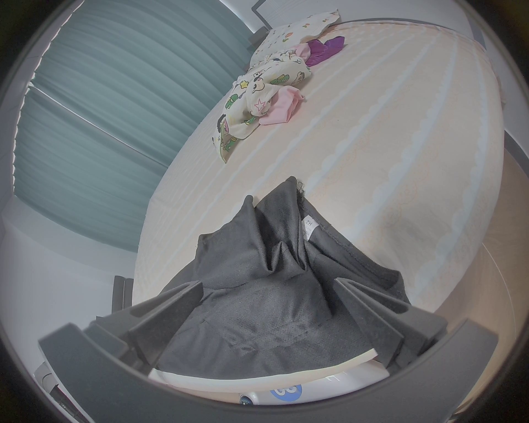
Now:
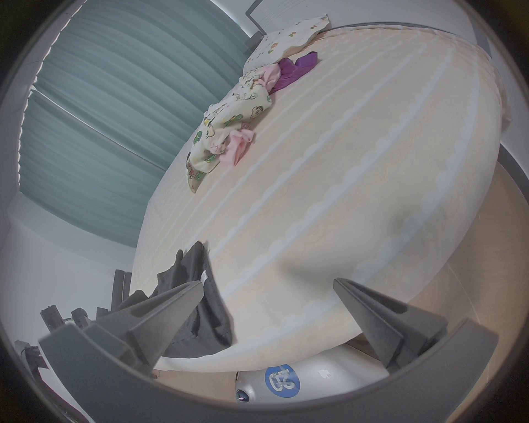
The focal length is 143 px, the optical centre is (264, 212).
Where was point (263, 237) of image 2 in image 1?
[372, 168]
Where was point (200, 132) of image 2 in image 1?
[235, 95]
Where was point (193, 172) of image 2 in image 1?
[224, 139]
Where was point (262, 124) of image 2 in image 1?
[307, 89]
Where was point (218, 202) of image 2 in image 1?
[274, 157]
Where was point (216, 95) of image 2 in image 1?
[220, 89]
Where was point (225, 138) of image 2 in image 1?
[273, 95]
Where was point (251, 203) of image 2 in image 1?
[334, 143]
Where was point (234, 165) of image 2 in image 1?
[287, 121]
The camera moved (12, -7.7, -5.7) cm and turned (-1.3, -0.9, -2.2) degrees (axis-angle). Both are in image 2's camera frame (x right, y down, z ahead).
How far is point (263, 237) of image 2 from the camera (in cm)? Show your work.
In image 1: (372, 168)
Lens distortion: too large to triangulate
Estimated depth ~ 18.0 cm
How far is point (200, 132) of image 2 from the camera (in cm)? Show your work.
In image 1: (235, 95)
Lens distortion: too large to triangulate
Estimated depth ~ 33.9 cm
